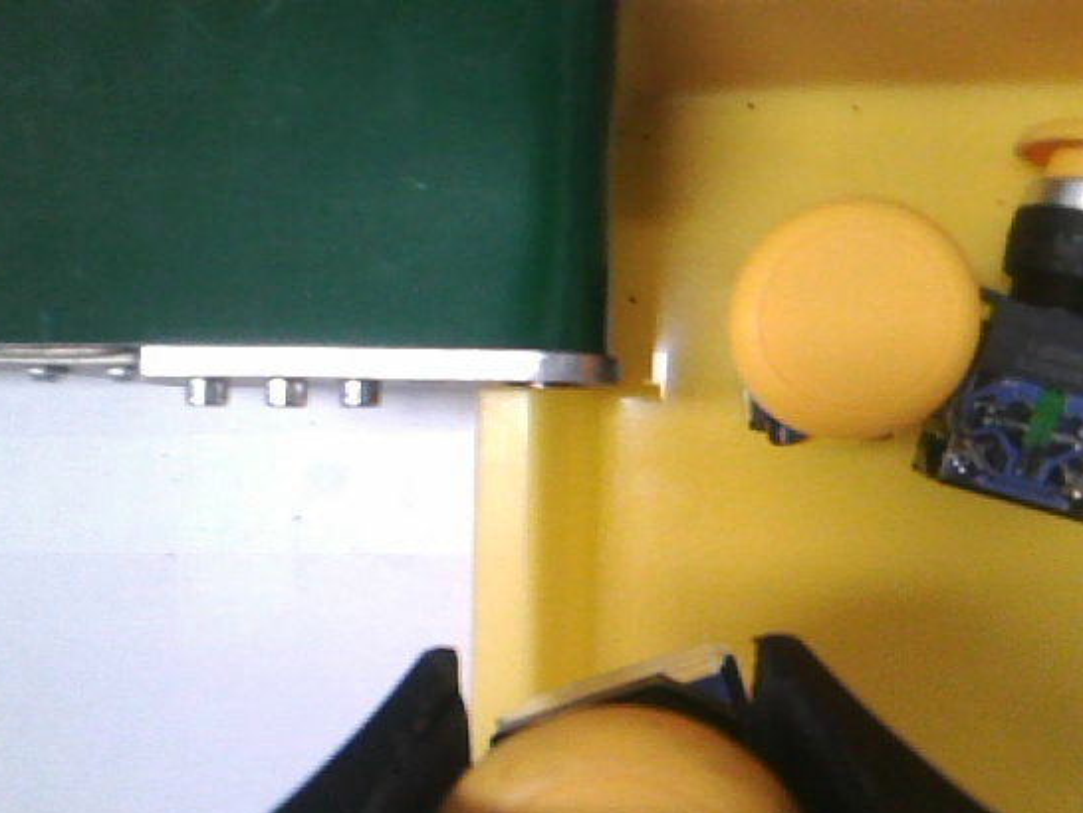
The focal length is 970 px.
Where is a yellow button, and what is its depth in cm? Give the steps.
Position in the image: (857, 308)
Edges: (730, 318), (978, 318)
Span in the image = 978 - 730 = 248 px
True span ≈ 3.7 cm
Depth = focal length × true span / span in the image = 970 × 3.7 / 248 = 14.5 cm
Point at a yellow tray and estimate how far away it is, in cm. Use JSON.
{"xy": [1056, 659], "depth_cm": 22.0}
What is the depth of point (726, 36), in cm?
20.6
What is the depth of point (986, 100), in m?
0.218
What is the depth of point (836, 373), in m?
0.147
